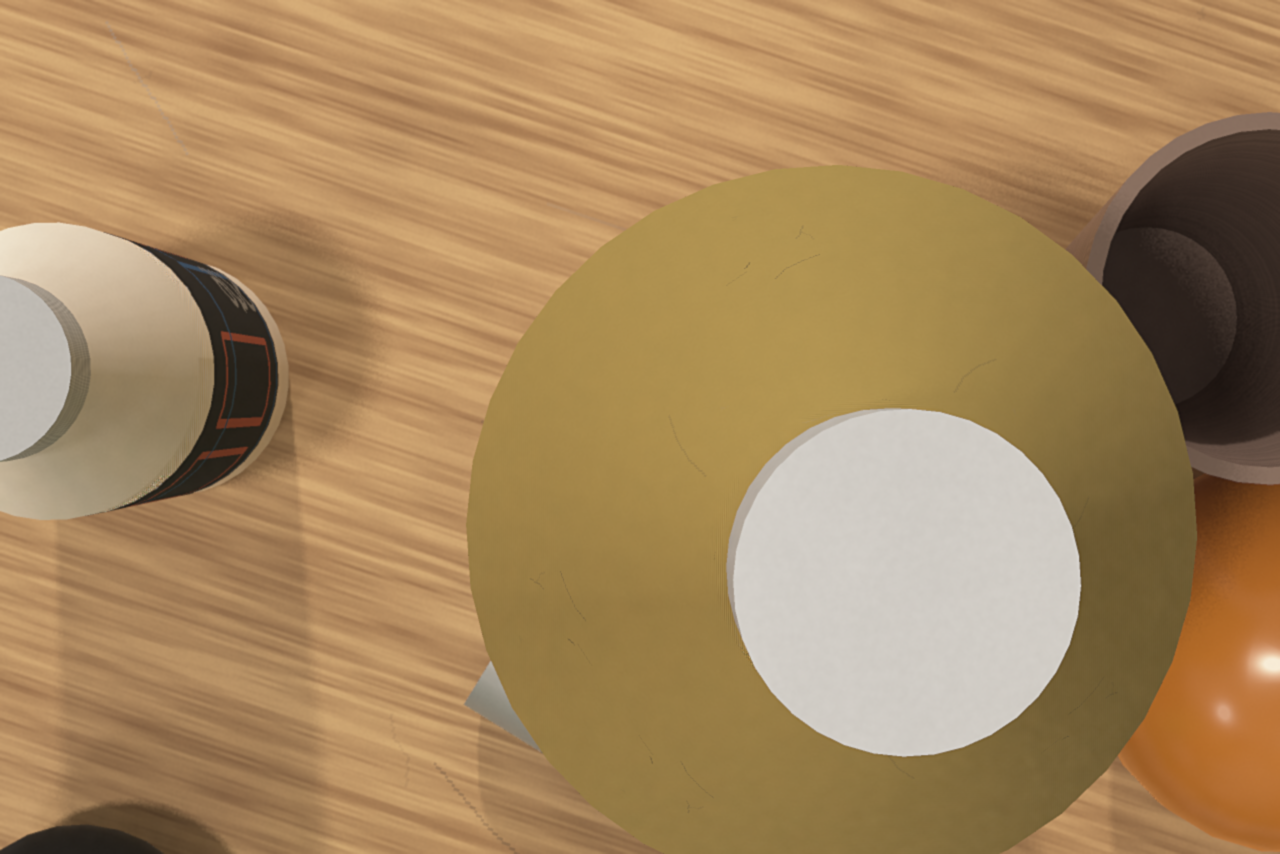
Input: From the camera's viewpoint, is the spot at pixel (342, 792) closer in than the bottle at (831, 522)? Return a boolean.
Output: false
Input: The spot at pixel (674, 35) and the spot at pixel (64, 325): which one is nearer to the camera? Tell me briefly.
Output: The spot at pixel (64, 325).
Input: For the spot at pixel (150, 250) and the cup at (1205, 285), whose distance to the camera is larger? Tell me briefly.
Output: The cup at (1205, 285).
Input: Please report the distance between the lens and the spot at pixel (1226, 294). Answer in a sentence.
Output: It's 0.505 meters away.
